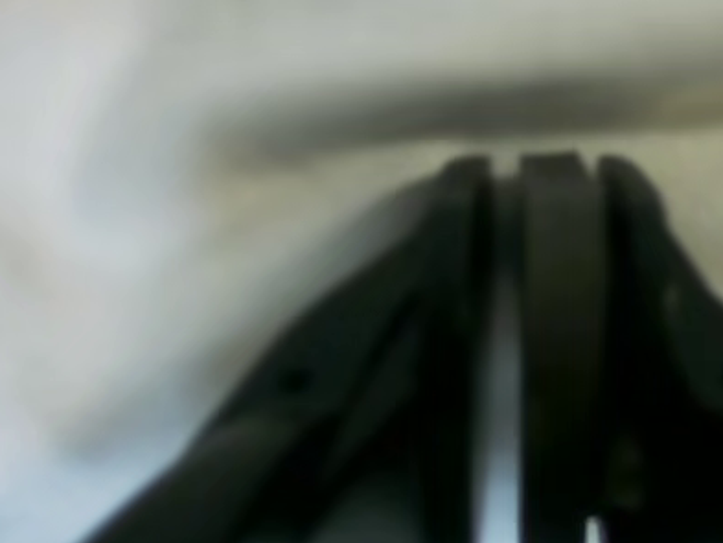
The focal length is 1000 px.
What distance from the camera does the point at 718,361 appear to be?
0.084 m

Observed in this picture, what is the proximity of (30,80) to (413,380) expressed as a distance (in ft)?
0.231

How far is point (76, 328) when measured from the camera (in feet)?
0.447

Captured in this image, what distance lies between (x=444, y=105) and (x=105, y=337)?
5.3 cm

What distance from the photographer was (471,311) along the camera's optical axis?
97mm

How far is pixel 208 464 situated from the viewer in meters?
0.078

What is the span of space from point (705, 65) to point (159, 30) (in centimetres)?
6.7

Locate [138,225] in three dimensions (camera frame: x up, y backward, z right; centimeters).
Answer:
(0.6, -13.3, -2.7)

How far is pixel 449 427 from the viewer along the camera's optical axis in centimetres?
9.6

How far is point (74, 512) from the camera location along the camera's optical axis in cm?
13.9

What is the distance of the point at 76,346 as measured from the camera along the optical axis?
13.6cm

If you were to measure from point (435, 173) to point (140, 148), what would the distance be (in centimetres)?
3.7

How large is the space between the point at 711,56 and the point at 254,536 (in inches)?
3.12

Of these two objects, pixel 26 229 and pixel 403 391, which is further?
pixel 26 229

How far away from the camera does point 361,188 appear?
5.03 inches

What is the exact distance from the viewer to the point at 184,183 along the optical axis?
0.430 feet

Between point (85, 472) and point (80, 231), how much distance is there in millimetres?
32

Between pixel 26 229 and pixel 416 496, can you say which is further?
pixel 26 229

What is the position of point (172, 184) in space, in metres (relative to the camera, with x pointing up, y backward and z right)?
(0.011, -0.131, -0.023)

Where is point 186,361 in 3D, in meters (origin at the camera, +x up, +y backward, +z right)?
(-0.012, -0.134, -0.022)
